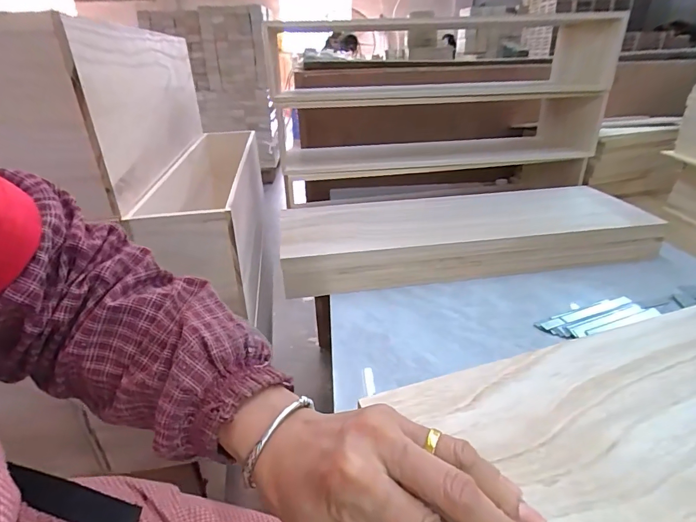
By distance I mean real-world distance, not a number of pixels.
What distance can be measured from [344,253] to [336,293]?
6.4 centimetres

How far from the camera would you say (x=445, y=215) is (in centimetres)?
68.0

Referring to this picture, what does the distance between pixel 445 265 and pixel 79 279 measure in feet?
1.556

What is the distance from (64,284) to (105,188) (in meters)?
0.222

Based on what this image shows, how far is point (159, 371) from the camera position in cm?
23.9

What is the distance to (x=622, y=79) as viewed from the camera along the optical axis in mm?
1091

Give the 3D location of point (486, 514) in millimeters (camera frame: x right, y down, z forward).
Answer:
(59, 109, 174)

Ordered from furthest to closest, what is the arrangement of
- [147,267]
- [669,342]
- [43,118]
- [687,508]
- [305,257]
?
[305,257], [43,118], [669,342], [147,267], [687,508]

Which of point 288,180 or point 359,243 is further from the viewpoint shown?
point 288,180

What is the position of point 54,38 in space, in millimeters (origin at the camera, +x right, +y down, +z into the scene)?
(-272, -206, 376)

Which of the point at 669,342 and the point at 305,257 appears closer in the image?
the point at 669,342

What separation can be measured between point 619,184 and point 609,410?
0.826 m

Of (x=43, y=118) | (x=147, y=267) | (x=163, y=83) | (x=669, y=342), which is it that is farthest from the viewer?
(x=163, y=83)

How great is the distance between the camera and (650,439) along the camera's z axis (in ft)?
0.771

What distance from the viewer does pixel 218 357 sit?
0.778 ft

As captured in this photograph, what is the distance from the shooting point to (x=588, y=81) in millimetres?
749

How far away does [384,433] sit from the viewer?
19.3cm

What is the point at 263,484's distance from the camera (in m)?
0.208

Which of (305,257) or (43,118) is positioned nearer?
(43,118)

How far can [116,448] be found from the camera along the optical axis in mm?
580

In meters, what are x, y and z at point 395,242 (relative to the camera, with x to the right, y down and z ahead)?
(0.071, -0.028, 0.602)

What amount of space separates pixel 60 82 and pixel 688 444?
0.569 m

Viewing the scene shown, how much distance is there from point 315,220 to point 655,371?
50.2 centimetres
